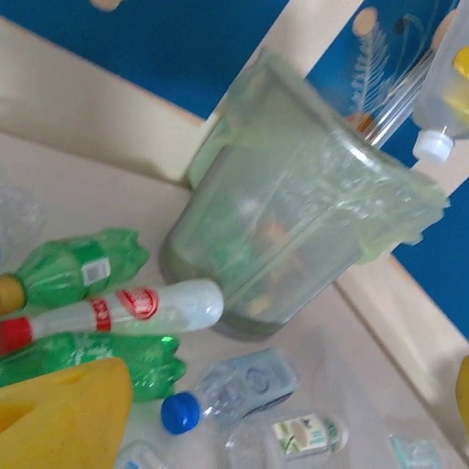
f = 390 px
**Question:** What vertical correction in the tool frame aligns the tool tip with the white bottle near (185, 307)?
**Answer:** 16.6 cm down

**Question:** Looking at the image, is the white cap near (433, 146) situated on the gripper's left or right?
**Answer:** right

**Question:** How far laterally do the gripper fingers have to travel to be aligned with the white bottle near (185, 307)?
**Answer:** 10.8 cm to the left

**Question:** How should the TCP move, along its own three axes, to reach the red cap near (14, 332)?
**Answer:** 20.9 cm to the left / 12.0 cm down / 15.6 cm forward

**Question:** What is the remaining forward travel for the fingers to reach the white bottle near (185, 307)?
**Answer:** roughly 25.2 cm

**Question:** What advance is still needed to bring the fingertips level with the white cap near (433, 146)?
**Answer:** roughly 27.6 cm

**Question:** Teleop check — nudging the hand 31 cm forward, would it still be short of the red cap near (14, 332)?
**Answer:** no

